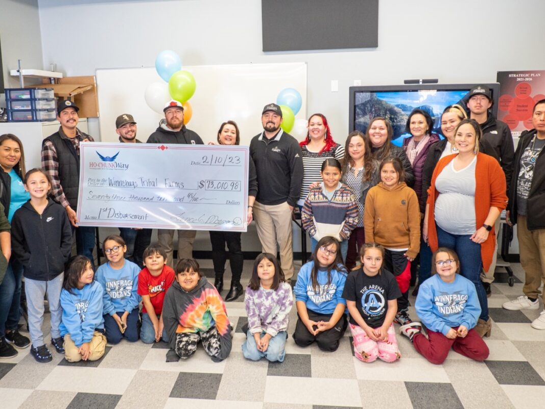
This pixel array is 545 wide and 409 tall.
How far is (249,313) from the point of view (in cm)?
314

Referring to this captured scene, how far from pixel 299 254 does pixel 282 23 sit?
2.27 meters

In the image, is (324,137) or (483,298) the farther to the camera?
(324,137)

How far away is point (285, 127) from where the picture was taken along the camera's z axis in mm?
4324

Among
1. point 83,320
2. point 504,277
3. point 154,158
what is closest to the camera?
point 83,320

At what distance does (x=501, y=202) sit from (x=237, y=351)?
188 cm

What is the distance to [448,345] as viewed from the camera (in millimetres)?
3017

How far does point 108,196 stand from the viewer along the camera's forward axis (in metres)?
3.71

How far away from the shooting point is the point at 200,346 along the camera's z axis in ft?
10.4

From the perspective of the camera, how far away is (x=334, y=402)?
2.62 meters

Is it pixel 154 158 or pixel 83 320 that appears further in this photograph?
pixel 154 158

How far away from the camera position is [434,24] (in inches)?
181

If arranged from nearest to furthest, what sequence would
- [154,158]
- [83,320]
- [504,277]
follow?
[83,320]
[154,158]
[504,277]

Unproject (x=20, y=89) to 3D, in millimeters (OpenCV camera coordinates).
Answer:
(-2116, -962, 4083)

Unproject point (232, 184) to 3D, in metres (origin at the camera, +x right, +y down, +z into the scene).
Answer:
(-0.30, -0.15, 3.70)

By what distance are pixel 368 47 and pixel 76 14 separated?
2853mm

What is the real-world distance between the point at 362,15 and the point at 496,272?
2.63 meters

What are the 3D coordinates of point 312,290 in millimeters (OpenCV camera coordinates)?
(259, 559, 3280)

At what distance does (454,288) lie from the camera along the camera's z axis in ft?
10.2

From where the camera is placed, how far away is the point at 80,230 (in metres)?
3.80

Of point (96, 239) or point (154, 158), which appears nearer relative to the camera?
point (154, 158)

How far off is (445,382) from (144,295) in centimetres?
190

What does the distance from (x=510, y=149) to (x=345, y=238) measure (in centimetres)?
137
